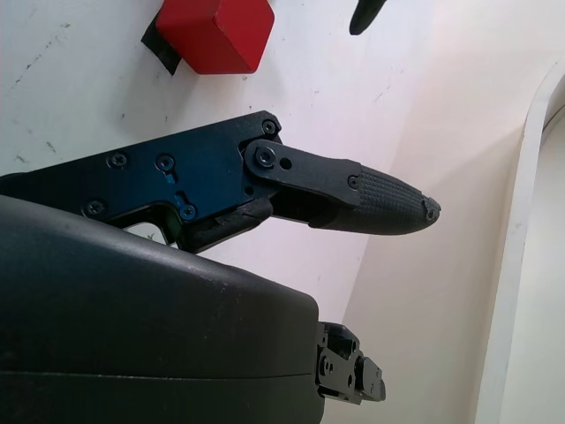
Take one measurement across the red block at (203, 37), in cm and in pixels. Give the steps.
Physical size ≈ 6.3 cm
Edges: (163, 37), (267, 37)
Apparent size = 267 - 163 = 104 px
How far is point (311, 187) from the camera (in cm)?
9.4
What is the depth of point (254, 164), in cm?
9.0
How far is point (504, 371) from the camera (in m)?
0.534
